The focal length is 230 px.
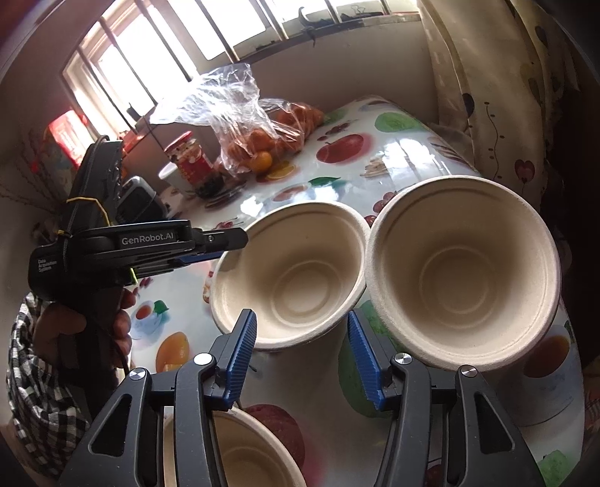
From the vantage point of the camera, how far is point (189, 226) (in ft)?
0.457

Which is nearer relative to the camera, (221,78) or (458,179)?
(458,179)

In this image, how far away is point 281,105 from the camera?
37.8 centimetres

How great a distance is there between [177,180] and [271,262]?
1.204 ft

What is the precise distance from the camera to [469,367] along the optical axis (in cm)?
6.3

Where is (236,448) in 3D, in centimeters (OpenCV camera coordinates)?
(-4.9, 15.1, 12.8)

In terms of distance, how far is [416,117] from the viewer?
0.492 meters

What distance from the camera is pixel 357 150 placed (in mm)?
312

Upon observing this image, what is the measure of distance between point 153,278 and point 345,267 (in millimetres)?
325

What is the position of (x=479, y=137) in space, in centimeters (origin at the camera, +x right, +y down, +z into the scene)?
(30.7, -20.0, 26.4)

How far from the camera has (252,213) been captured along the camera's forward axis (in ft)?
1.052

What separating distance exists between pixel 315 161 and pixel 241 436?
1.179 ft

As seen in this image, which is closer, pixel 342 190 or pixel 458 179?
pixel 458 179

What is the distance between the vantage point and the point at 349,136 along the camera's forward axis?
13.80 inches

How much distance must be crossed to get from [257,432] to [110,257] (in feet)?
0.419

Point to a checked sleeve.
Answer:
[34,393]

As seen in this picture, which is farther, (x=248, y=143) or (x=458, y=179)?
(x=248, y=143)

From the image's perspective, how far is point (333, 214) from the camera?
0.599 feet
